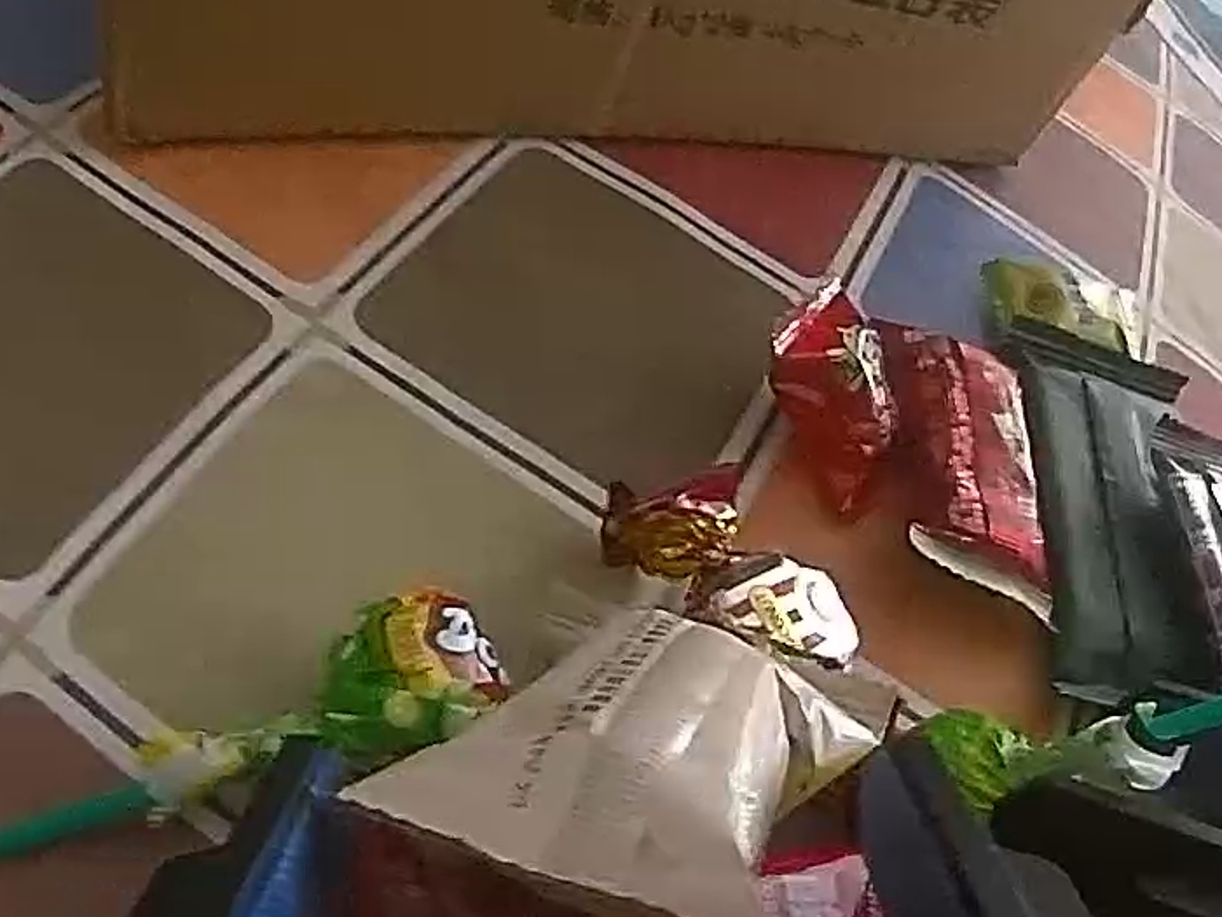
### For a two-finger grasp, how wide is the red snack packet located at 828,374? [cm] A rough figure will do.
Around 2 cm

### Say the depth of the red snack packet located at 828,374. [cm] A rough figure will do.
Around 18 cm

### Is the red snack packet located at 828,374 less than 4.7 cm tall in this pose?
Yes

